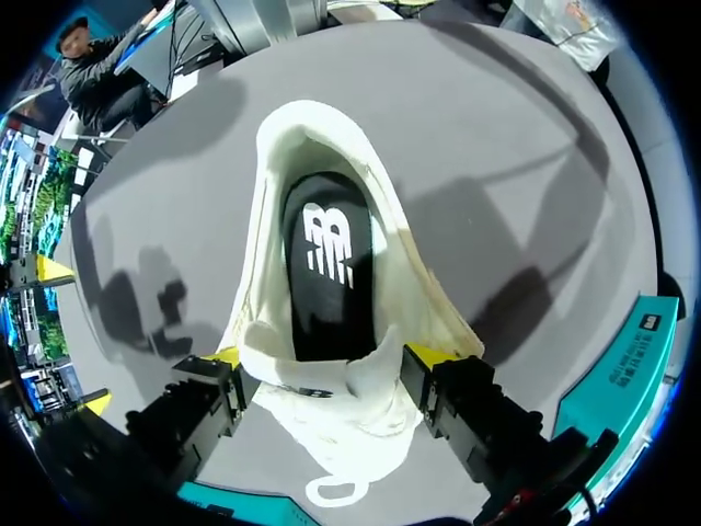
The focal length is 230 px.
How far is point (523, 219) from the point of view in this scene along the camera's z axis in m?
0.185

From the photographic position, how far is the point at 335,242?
6.11 inches

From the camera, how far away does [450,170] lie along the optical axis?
192mm

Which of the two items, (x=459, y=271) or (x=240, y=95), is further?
(x=240, y=95)

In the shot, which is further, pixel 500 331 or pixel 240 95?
pixel 240 95

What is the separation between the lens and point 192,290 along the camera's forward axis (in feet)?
0.678

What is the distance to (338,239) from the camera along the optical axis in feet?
0.508

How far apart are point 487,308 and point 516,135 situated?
20.6cm

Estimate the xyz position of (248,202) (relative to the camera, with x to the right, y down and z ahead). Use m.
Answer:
(-0.091, -0.058, 0.204)

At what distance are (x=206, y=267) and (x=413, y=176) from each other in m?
0.219

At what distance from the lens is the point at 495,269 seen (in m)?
0.187

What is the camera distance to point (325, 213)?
0.502ft

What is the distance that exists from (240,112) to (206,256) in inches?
6.69

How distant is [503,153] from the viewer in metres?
0.187

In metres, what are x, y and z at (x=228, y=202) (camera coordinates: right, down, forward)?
(-0.115, -0.060, 0.206)

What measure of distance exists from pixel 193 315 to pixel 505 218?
337 mm

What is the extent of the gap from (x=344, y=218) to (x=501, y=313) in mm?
176

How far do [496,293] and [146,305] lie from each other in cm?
39.9

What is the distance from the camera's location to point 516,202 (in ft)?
0.609

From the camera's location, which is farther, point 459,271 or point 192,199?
point 192,199

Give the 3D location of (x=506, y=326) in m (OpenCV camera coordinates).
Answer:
(0.164, 0.064, 0.184)
